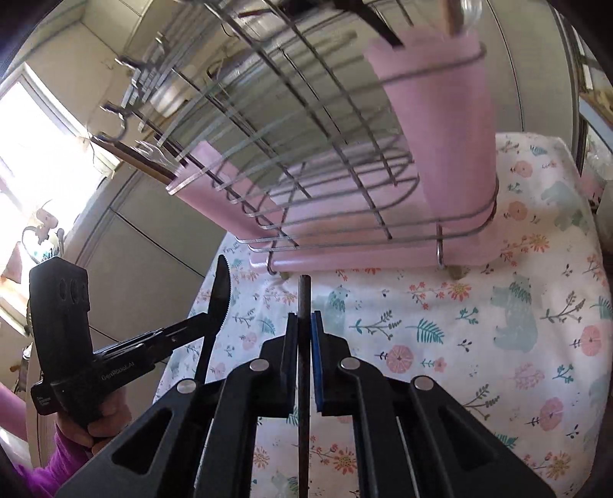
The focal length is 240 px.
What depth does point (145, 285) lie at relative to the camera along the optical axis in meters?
0.651

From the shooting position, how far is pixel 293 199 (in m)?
0.282

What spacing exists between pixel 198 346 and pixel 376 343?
249mm

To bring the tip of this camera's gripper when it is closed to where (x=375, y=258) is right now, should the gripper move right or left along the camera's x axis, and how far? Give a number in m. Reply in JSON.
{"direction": "right", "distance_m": 0.056}

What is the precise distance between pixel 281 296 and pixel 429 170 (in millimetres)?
198

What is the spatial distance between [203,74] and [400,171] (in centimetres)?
134.4

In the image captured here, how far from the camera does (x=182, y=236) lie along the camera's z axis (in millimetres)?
764

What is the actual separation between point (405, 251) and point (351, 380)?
12.3 cm

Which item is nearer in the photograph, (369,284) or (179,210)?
(369,284)

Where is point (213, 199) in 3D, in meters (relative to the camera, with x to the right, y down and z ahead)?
(-0.085, -0.058, 0.203)

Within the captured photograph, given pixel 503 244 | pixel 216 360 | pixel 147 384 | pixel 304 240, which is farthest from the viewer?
pixel 147 384

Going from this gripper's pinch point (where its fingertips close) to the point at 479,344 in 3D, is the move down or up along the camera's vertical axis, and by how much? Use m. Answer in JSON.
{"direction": "down", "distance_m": 0.022}

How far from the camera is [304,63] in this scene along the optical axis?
2.135ft

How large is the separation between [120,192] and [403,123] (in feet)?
2.689

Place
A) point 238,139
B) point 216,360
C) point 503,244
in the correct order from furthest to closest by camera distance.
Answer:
point 238,139, point 216,360, point 503,244

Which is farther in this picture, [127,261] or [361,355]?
[127,261]

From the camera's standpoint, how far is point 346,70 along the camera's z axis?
63.8 cm

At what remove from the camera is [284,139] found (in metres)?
1.004

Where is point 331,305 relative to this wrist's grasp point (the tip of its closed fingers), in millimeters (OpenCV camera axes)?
(24, 5, 90)

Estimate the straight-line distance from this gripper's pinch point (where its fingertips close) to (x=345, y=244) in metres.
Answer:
0.093

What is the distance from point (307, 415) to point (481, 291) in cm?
15.3

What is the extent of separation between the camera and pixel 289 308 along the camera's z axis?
0.244 meters

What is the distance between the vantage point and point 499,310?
5.04 inches

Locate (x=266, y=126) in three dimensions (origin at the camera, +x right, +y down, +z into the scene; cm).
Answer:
(-18.6, -64.1, 98.3)

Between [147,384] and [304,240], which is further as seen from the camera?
[147,384]

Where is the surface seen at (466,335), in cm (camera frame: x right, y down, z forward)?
(11.7, 5.4, 13.7)

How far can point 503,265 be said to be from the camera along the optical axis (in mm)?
140
